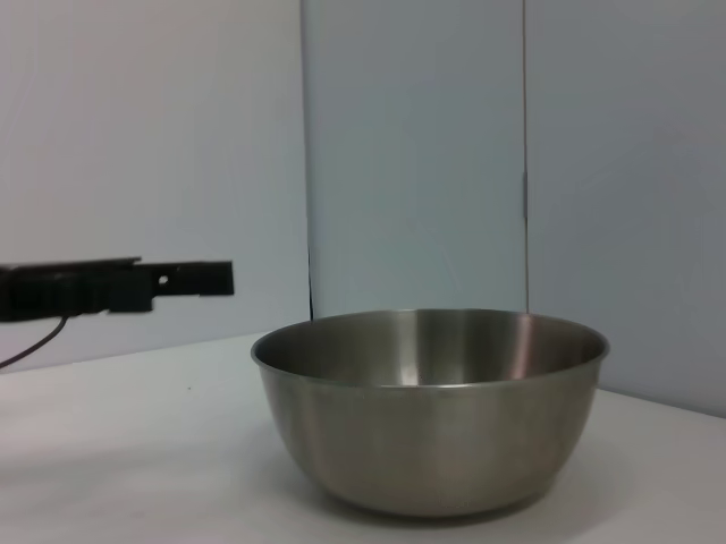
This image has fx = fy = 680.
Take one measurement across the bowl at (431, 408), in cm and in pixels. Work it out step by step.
True span ≈ 17.9 cm
Opposite edges: (272, 413), (588, 413)
Span in the image = 588 - 272 = 316 px
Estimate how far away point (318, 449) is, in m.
0.38
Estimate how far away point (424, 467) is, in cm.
35.8
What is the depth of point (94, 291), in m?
0.41
